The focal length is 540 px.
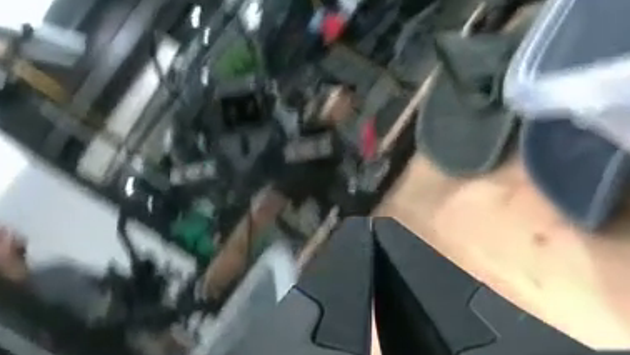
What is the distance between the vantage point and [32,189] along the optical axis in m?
3.26

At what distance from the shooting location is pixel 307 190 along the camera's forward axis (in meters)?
0.77

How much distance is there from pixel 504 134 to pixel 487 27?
0.33 metres

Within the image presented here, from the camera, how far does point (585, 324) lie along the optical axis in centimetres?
31.8

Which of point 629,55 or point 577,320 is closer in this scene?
point 629,55

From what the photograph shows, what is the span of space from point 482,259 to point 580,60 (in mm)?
255

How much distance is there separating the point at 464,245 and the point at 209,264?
159.1 cm

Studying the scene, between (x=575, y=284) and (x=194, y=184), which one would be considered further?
(x=194, y=184)

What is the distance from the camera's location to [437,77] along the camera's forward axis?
0.65 m

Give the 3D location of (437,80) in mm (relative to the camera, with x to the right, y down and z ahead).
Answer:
(148, -117, 646)

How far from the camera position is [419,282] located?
7.7 cm

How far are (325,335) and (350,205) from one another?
722 millimetres

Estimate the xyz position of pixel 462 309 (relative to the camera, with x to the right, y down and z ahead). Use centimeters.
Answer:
(1.9, 1.7, 6.8)

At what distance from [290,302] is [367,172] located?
2.400 feet

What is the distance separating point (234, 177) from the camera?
0.54 metres

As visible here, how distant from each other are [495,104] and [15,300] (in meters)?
0.65

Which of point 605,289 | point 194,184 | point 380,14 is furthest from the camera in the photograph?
point 380,14

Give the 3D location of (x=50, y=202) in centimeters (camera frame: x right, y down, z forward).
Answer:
(-158.4, 14.8, 327.9)

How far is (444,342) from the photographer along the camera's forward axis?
0.204 feet

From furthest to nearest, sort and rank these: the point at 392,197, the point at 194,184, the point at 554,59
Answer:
the point at 392,197, the point at 194,184, the point at 554,59

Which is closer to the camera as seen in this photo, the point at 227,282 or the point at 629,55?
the point at 629,55

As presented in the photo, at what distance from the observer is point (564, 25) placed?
23.5 cm

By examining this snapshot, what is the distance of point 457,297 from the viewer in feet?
0.23
